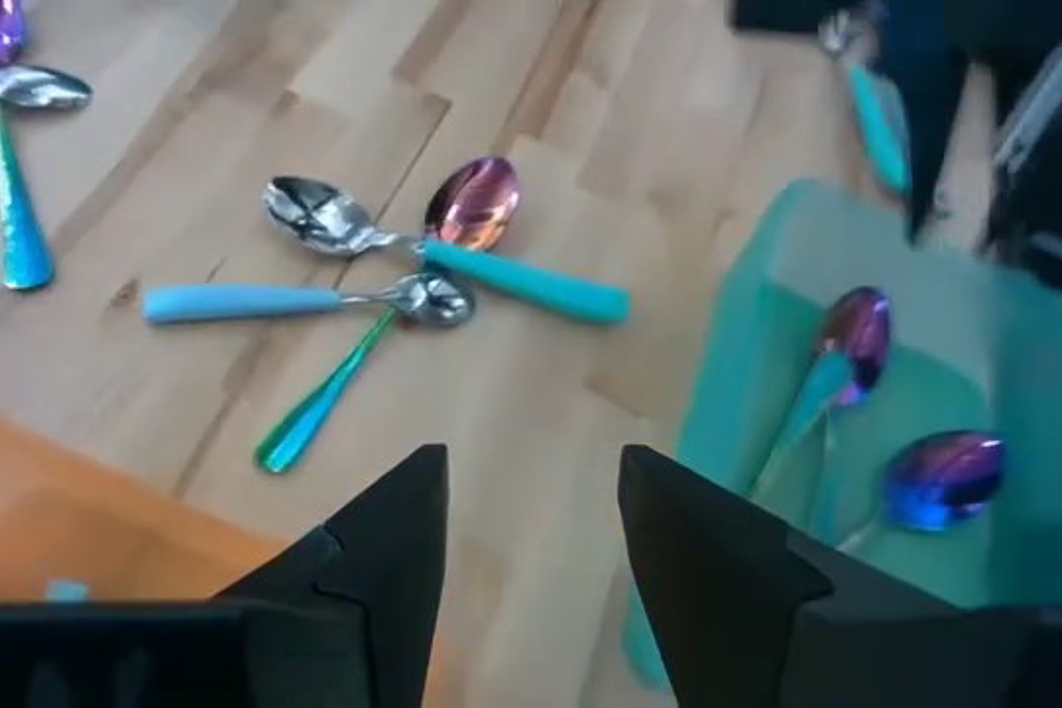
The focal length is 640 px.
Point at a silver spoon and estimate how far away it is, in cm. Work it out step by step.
Position in the image: (429, 301)
Edge pixels: (146, 295), (472, 300)
Apparent size = √((472 - 146)² + (300 - 295)²) = 326 px
Physical size ≈ 15.3 cm
Depth = focal length · physical size / apparent size = 640 · 15.3 / 326 = 30.0 cm
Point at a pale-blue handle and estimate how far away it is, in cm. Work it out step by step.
Position in the image: (579, 297)
Edge pixels: (423, 256), (628, 311)
Apparent size = √((628 - 423)² + (311 - 256)²) = 212 px
Physical size ≈ 11.0 cm
Depth = focal length · physical size / apparent size = 640 · 11.0 / 212 = 33.2 cm
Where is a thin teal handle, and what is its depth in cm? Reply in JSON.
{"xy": [28, 256], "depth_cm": 29.1}
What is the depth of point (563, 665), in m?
0.265
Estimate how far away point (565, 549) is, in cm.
28.5
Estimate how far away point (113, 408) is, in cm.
27.4
